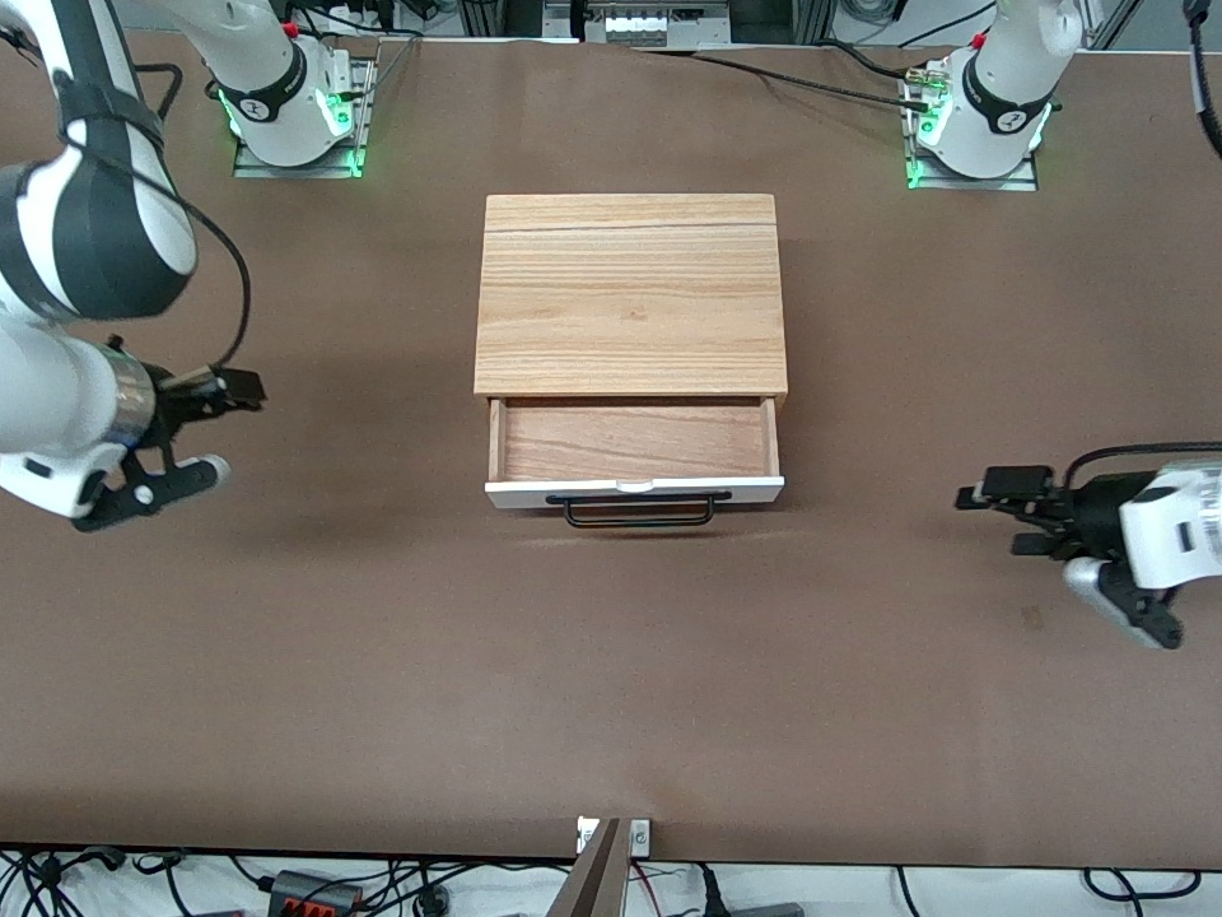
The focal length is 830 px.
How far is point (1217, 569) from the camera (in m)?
0.600
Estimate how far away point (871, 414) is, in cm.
113.8
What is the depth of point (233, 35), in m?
1.053
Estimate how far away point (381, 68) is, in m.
1.325
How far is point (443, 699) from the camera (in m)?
1.018
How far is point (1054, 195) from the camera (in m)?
1.251
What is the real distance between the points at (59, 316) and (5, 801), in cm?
75.9
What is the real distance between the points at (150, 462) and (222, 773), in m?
0.424
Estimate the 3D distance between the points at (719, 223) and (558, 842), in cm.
75.0
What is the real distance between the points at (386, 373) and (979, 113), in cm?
90.9
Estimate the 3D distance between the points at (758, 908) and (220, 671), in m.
0.704
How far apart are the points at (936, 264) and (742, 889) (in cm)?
87.8
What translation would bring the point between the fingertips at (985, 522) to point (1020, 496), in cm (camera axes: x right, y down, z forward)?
-1.6, -3.0, -10.3
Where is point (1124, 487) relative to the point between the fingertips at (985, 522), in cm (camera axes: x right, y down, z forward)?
4.9, -3.9, -14.1
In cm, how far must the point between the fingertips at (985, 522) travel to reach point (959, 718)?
32.9
